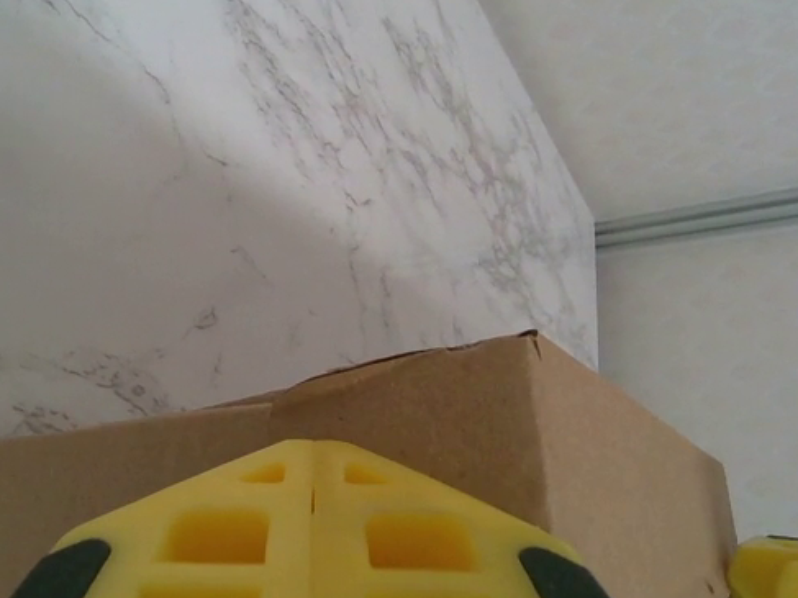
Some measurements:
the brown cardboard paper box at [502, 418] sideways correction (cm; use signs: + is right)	3.1
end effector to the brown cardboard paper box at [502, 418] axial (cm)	1.3
